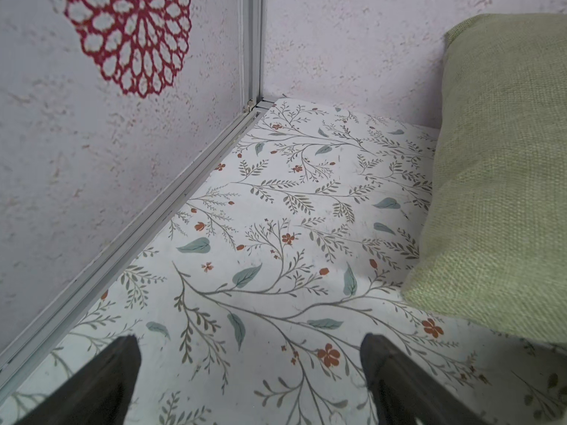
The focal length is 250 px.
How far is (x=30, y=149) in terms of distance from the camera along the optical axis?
0.19 meters

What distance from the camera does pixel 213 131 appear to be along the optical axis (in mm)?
437

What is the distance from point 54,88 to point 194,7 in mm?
214

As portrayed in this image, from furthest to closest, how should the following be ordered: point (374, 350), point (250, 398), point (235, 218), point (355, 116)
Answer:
point (355, 116) > point (235, 218) > point (250, 398) > point (374, 350)

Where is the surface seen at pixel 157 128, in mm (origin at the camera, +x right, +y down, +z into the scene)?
(-171, -106, 316)

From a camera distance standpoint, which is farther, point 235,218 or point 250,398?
point 235,218

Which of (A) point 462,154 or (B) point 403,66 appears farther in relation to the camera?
(B) point 403,66

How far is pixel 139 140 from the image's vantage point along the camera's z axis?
0.963ft

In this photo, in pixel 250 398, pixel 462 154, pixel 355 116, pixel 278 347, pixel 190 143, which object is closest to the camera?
pixel 250 398

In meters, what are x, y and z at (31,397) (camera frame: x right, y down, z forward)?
(-0.171, 0.119, 0.152)

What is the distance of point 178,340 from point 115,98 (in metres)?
0.24

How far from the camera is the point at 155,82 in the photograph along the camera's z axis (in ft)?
0.95

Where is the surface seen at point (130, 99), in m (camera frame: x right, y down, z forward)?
(-0.175, -0.121, 0.264)

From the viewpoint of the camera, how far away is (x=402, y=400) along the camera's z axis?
77 millimetres

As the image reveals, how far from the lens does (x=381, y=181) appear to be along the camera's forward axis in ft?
1.11

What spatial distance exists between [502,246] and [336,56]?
41.1 cm

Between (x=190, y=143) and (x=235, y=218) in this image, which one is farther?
(x=190, y=143)

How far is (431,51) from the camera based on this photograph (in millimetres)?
403

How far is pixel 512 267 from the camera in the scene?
14.2 cm

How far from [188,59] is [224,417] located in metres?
0.38

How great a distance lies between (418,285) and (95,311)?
0.799ft

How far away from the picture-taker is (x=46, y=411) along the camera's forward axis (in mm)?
55

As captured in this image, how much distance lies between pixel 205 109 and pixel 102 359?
391 mm
